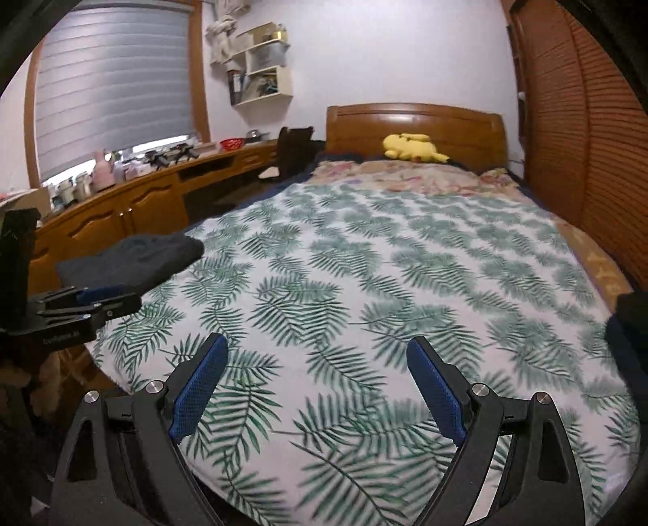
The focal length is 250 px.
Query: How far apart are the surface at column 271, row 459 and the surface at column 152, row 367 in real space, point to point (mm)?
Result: Around 215 mm.
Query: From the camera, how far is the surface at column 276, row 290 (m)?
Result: Estimated at 0.446 m.
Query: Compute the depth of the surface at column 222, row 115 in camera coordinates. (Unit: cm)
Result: Around 181.8 cm.
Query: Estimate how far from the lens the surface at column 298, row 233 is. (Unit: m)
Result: About 0.672 m from the camera.
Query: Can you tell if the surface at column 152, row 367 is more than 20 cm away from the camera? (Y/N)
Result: Y
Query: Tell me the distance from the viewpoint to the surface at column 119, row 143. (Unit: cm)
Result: Maybe 111.5 cm.
